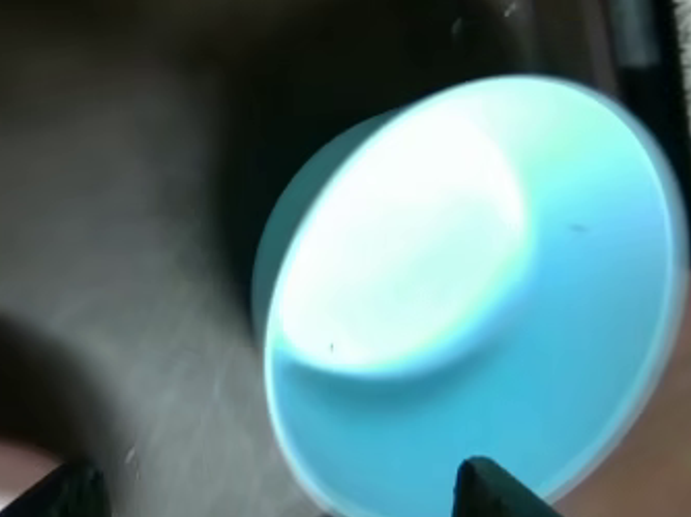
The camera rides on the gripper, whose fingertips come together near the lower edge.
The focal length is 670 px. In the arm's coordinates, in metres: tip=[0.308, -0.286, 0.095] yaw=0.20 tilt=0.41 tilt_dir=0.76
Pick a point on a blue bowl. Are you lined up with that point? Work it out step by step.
Blue bowl: at (470, 269)
Where the gripper would land: (146, 301)
Error right in the picture ~ 0.099 m
Error up in the picture ~ 0.003 m
Picture right, in the arm's axes = (cos(yaw), sin(yaw)) = (cos(0.20), sin(0.20)) = (0.980, 0.199)
Picture up, in the arm's axes = (-sin(yaw), cos(yaw)) = (-0.199, 0.980)
Move = error right * picture right + error up * picture up = 0.099 * (0.980, 0.199) + 0.003 * (-0.199, 0.980) = (0.096, 0.023) m
Goal = tip + move = (0.308, -0.286) + (0.096, 0.023) = (0.404, -0.263) m
Distance to move = sqrt(0.096**2 + 0.023**2) = 0.099 m
Lined up (within 0.02 m)? 0.099 >= 0.02, so no
